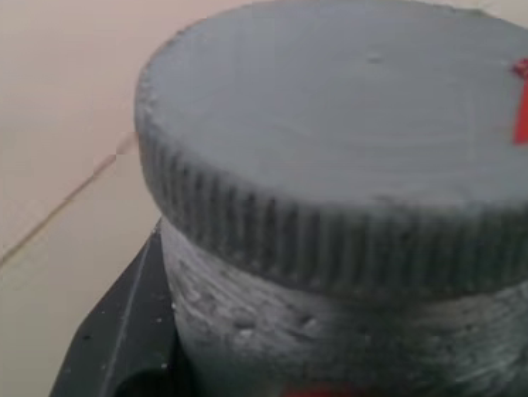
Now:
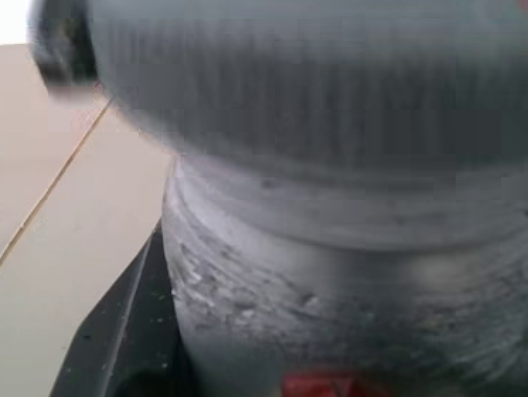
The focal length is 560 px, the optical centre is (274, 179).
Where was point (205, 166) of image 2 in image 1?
moved
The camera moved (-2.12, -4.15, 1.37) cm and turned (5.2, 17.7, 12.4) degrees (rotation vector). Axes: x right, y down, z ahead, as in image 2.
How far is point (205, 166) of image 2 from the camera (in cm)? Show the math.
In image 1: it moved, so can't triangulate
Depth ≈ 5.3 cm
